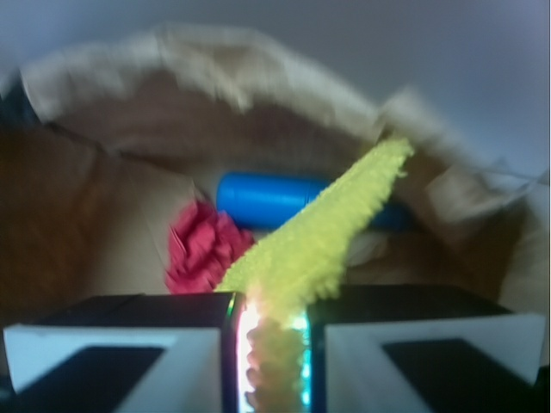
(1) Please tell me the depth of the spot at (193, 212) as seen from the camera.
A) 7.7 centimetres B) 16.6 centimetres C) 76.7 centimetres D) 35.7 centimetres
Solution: B
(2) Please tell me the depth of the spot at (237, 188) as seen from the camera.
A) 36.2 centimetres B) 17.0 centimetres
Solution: B
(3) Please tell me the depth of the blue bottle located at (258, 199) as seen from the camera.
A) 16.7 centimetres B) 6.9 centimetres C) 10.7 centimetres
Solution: A
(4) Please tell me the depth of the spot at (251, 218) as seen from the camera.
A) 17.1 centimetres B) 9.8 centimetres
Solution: A
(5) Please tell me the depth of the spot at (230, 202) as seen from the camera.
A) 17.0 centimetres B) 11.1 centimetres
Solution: A
